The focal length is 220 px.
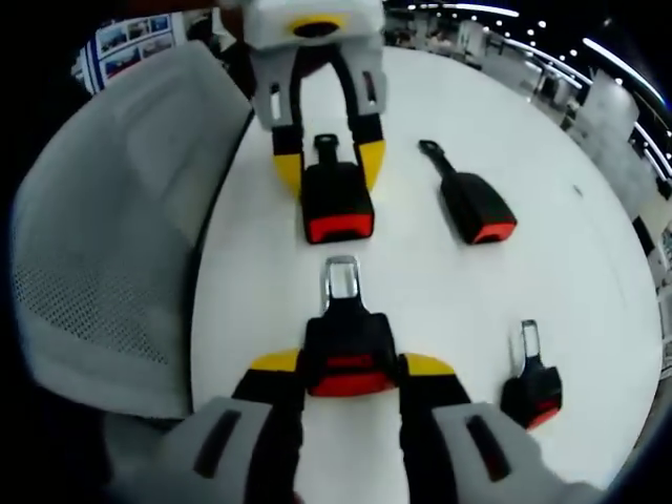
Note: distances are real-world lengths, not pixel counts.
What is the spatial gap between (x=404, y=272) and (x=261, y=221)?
0.122m

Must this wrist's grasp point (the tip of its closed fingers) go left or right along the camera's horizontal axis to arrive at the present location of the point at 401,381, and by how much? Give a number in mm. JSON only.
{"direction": "right", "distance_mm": 23}

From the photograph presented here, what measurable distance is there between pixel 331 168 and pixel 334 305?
109mm

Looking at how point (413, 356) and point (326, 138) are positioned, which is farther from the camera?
point (326, 138)

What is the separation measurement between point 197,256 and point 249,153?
13.8 centimetres

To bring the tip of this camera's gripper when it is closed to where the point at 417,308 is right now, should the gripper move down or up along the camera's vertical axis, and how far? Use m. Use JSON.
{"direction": "up", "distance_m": 0.028}

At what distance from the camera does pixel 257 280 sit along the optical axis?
151mm

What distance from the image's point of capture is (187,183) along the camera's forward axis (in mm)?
167

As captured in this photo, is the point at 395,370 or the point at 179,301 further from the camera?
the point at 179,301

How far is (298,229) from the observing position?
173 mm

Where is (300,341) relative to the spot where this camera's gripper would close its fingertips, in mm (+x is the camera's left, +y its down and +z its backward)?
(31, -9, -6)

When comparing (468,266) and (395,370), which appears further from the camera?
(468,266)

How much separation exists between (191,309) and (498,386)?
0.805 feet

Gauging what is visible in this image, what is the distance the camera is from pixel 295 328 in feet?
0.447

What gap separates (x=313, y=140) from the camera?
0.239 metres

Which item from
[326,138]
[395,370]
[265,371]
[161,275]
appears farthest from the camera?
[326,138]

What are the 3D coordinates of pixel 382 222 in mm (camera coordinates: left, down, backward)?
(-32, -29, -177)

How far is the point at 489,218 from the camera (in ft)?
0.473

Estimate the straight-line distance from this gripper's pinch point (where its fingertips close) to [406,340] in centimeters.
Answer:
3.8

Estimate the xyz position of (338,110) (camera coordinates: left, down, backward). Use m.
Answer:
(0.008, -0.224, -0.285)

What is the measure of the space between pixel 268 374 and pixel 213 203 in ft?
0.639

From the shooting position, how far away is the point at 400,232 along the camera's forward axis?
0.566 ft

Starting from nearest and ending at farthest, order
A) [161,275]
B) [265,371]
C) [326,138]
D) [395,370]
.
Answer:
[265,371]
[395,370]
[161,275]
[326,138]

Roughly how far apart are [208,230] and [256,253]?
0.061m

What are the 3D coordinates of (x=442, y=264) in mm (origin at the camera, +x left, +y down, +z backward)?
(-76, 5, -159)

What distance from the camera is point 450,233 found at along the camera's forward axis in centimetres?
17.3

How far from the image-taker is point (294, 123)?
5.24 inches
